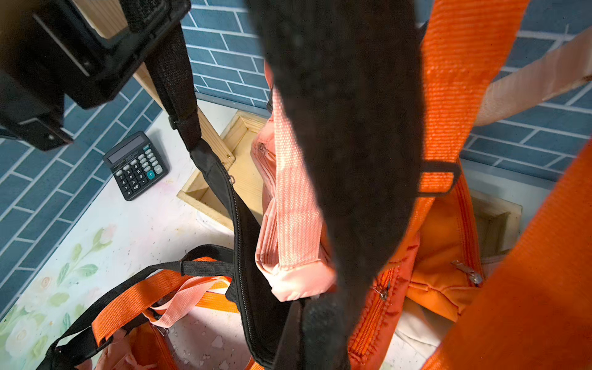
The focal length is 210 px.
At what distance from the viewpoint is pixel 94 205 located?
1.742 feet

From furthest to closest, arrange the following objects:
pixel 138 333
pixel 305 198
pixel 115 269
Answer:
pixel 115 269 > pixel 138 333 > pixel 305 198

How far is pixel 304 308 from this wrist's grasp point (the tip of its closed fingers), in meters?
0.016

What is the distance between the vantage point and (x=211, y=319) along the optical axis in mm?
380

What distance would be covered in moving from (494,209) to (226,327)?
493mm

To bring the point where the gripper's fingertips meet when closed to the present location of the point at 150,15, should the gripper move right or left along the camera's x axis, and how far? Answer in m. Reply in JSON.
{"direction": "left", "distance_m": 0.080}

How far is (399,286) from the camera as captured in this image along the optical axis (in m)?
0.234

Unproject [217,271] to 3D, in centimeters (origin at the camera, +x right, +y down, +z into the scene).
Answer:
(-13.9, 12.7, 35.6)

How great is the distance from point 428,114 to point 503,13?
34 mm

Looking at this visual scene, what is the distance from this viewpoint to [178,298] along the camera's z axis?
1.115 feet

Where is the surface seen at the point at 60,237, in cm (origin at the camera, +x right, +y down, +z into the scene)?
(-62.8, 11.3, 54.7)

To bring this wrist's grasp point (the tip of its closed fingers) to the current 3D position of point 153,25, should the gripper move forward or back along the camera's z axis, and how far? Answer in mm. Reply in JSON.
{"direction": "forward", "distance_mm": 20}

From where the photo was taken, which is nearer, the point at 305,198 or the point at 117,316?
the point at 305,198

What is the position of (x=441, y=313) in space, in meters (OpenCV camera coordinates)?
(0.141, 0.112, 0.204)

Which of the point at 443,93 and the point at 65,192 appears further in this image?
the point at 65,192

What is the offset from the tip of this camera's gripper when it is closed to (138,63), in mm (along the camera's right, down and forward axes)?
(-94, -120, 26)

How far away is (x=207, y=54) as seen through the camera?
0.498 m

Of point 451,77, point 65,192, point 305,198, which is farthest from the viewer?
point 65,192

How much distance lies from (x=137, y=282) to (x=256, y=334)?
0.252m

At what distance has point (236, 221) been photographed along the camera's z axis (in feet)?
0.749

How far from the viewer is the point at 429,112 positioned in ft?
0.281

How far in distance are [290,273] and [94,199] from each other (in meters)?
0.700

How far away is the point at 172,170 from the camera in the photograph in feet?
1.753

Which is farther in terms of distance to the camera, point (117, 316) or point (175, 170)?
point (175, 170)

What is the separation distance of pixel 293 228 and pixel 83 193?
0.706 m

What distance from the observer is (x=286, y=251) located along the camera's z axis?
17.4 centimetres

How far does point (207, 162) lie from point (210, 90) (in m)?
0.500
